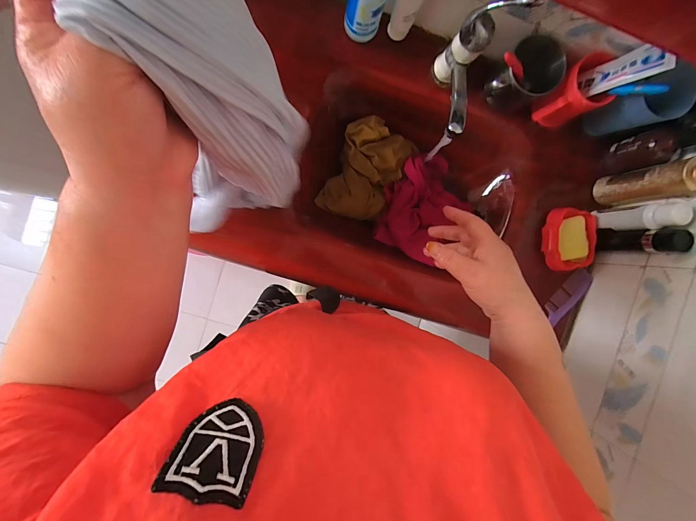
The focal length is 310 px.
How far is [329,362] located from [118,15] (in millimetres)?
214

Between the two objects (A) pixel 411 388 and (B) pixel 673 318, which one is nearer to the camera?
(A) pixel 411 388

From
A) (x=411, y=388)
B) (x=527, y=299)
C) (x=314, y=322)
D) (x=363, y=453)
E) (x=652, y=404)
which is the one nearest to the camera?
(x=363, y=453)

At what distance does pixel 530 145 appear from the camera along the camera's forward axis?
0.600 meters

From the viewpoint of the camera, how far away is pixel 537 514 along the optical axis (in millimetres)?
181

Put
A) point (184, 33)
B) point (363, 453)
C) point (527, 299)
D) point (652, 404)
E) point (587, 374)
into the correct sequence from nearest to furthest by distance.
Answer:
point (184, 33), point (363, 453), point (527, 299), point (652, 404), point (587, 374)

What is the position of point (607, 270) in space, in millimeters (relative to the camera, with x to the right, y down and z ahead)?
(503, 19, 599)

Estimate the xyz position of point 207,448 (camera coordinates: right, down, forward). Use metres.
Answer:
(-0.074, 0.099, 0.162)

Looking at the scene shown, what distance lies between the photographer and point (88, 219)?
0.174m

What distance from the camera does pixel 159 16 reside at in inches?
5.37

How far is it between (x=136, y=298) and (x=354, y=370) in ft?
0.528

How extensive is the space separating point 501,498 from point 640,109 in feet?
2.002

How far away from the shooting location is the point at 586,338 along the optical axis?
59.3 cm

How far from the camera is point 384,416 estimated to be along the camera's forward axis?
20.7cm

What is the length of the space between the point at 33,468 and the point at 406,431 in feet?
0.692

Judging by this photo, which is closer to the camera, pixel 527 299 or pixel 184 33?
pixel 184 33

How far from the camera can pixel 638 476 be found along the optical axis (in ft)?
1.490

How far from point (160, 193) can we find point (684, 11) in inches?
23.38

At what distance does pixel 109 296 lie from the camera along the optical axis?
19.9 cm

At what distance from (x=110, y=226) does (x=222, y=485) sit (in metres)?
0.153

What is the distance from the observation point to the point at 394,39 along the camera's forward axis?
556 mm

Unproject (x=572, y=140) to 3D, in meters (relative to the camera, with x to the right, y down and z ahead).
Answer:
(0.456, -0.244, 0.626)

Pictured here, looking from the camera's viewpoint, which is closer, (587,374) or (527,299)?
(527,299)
